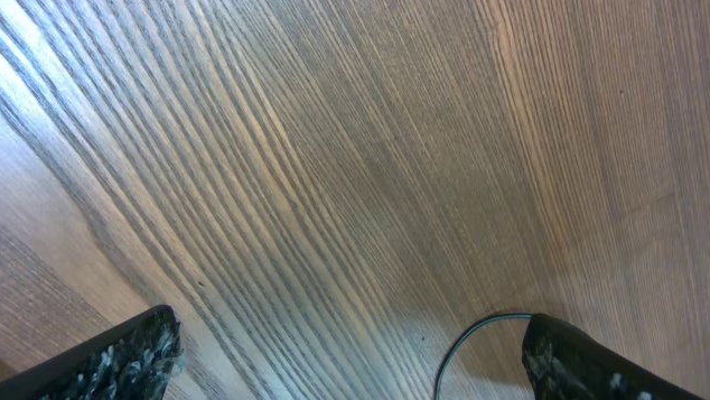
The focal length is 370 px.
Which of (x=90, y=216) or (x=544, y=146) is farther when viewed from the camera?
(x=544, y=146)

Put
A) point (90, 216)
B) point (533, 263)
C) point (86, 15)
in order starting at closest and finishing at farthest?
point (86, 15) < point (90, 216) < point (533, 263)

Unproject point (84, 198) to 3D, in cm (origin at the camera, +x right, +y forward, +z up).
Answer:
(-14.2, 18.9, 0.1)

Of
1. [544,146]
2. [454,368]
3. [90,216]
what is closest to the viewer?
[90,216]

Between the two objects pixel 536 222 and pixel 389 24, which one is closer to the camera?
pixel 389 24

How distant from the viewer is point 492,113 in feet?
0.704

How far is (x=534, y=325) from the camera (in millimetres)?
93

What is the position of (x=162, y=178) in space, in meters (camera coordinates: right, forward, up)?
(-0.102, 0.193, 0.011)

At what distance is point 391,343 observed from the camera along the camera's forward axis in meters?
0.261

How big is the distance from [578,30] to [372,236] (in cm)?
17.0

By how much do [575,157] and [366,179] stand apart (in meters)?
0.140

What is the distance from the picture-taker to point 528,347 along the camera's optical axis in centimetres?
9.5

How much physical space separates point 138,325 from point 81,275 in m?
0.164

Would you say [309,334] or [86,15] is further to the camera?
[309,334]

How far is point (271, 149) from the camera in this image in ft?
0.649

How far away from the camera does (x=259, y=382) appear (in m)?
0.252

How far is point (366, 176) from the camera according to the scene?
0.213 metres

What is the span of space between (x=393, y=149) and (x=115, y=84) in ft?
0.474

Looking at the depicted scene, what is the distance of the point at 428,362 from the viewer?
0.902 feet

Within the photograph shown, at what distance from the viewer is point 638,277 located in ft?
0.939

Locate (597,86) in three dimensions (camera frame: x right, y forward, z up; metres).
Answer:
(0.150, 0.222, 0.070)

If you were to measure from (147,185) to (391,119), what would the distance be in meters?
0.137

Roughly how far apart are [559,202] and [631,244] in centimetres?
8.2
